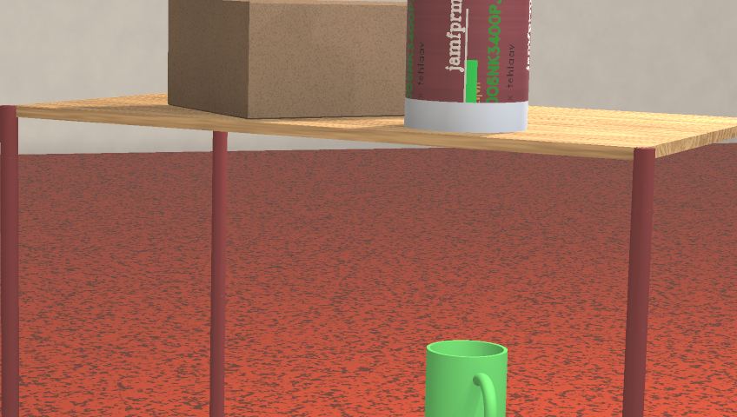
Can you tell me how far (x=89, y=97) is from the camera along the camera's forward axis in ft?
12.275

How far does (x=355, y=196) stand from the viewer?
3.106 meters

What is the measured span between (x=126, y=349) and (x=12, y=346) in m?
0.815

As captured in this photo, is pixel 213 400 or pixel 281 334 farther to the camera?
pixel 281 334

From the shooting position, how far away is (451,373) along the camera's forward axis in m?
1.360

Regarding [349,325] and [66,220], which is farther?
[66,220]

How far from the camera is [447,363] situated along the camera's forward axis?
1.361 metres

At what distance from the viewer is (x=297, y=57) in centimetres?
91.5

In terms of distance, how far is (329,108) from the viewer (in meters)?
0.929

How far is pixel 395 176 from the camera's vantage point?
11.289 ft

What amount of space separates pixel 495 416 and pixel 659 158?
105.72 inches

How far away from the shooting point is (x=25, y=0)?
12.016ft

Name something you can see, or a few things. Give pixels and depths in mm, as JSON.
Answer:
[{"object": "box", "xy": [288, 57], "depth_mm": 912}]

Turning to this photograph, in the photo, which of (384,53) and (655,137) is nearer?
(655,137)

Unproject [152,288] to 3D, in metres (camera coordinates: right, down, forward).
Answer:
(-0.269, 0.100, 2.140)

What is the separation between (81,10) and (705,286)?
6.168ft

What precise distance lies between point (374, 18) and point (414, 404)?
70.8 cm

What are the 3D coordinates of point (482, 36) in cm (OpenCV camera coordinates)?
(5.7, -8.5, 85.1)
